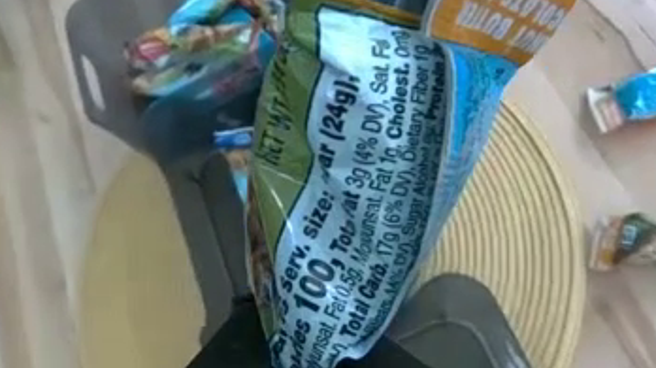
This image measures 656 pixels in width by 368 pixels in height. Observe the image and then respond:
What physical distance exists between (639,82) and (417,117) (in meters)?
0.39

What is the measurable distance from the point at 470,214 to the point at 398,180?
360 millimetres

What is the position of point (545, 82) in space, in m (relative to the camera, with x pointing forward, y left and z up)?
(0.456, -0.149, 0.070)

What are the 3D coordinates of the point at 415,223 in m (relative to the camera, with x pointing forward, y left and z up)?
(0.082, -0.011, -0.005)

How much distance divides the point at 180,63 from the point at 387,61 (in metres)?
0.42

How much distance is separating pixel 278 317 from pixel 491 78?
4.3cm

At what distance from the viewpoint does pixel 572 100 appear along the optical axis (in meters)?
0.45

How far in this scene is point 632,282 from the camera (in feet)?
1.29

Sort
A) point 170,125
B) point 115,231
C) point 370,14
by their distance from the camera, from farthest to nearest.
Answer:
point 115,231, point 170,125, point 370,14

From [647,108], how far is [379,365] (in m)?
0.39

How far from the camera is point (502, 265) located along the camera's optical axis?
1.351 feet

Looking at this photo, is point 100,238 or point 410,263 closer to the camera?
point 410,263

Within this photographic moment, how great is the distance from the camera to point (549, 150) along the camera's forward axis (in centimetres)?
43.5

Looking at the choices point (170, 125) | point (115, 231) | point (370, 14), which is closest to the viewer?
point (370, 14)

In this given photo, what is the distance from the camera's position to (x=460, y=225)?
1.404 feet

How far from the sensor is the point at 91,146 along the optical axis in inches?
20.79

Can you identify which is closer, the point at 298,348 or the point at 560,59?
the point at 298,348

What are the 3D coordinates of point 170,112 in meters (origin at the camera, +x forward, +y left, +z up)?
(0.440, 0.115, 0.052)

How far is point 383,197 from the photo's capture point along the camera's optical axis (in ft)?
0.27

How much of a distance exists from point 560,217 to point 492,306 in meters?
0.11

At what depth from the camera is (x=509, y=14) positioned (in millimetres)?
86

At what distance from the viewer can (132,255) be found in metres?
0.47

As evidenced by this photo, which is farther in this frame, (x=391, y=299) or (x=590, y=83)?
(x=590, y=83)
